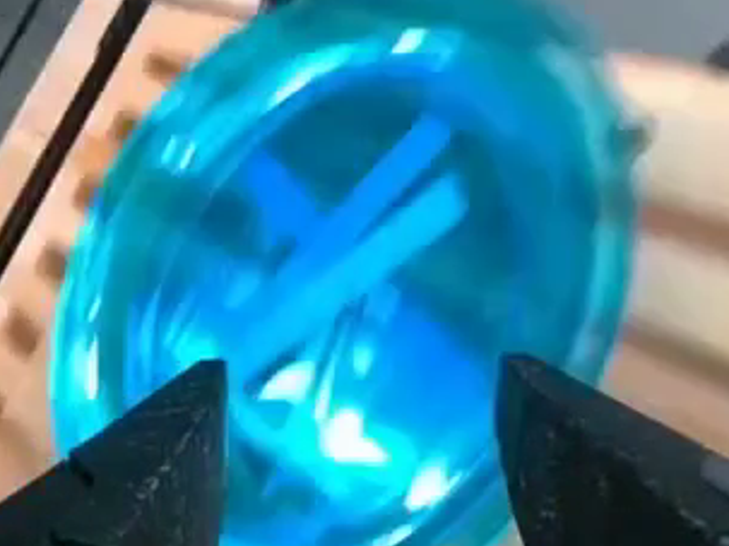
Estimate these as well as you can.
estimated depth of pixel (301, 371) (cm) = 17.9
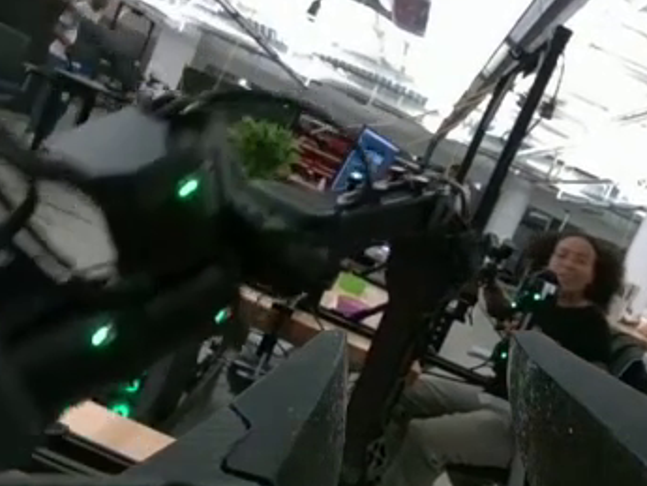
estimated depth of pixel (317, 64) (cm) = 543.5
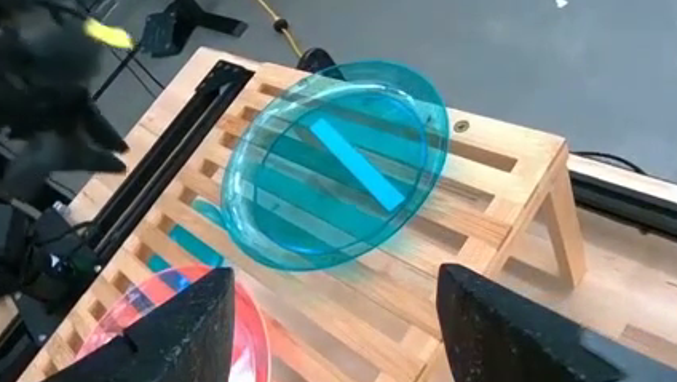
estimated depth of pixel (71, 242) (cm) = 66.2
